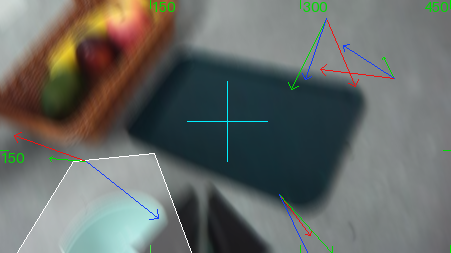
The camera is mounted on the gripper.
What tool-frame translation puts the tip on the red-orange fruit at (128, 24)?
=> left 10.2 cm, then up 0.1 cm, then forward 43.1 cm
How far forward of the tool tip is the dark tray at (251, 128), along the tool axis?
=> 29.8 cm
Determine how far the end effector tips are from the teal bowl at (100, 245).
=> 30.2 cm
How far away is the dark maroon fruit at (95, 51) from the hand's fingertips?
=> 44.6 cm
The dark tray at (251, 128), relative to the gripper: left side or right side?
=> right
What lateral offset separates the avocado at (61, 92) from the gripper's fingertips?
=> left 18.9 cm
